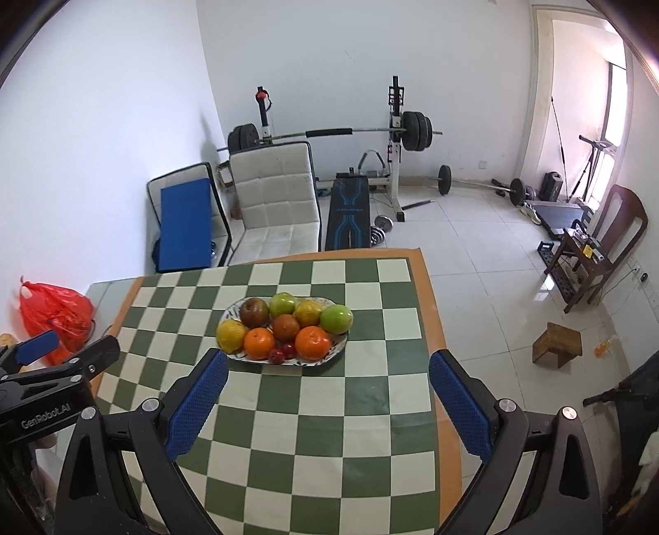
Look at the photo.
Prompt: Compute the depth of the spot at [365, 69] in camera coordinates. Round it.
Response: It's roughly 148 cm from the lens.

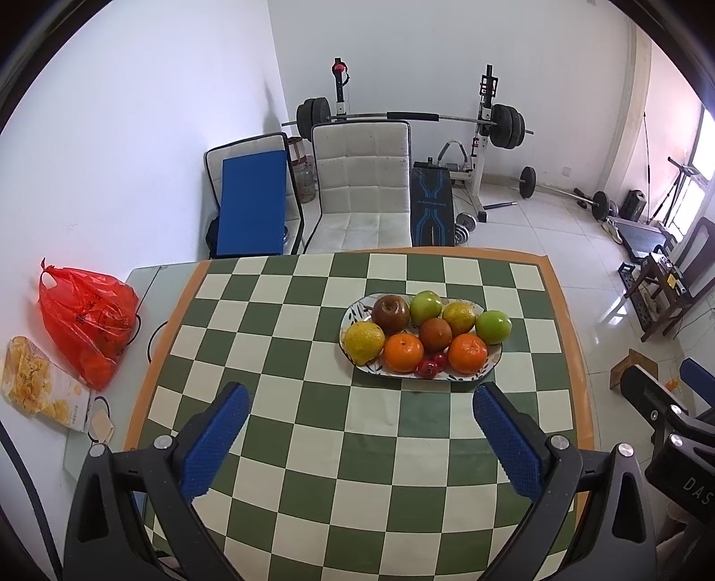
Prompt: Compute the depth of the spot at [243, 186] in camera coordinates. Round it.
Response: It's roughly 97 cm from the lens.

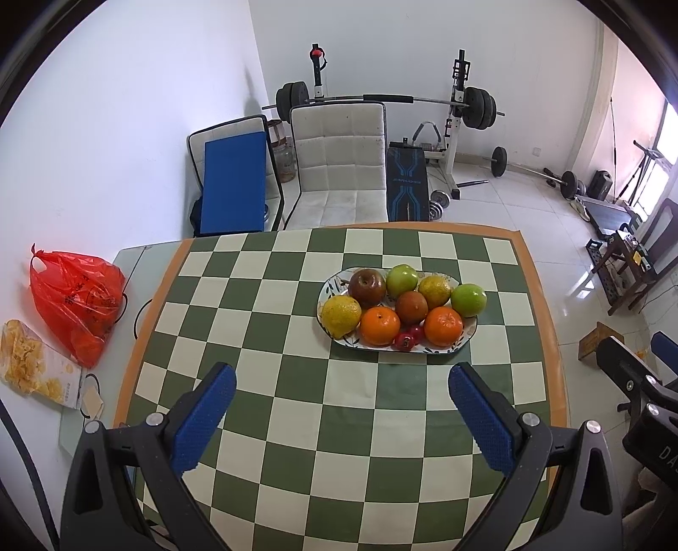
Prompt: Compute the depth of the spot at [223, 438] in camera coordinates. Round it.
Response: It's roughly 34 cm from the lens.

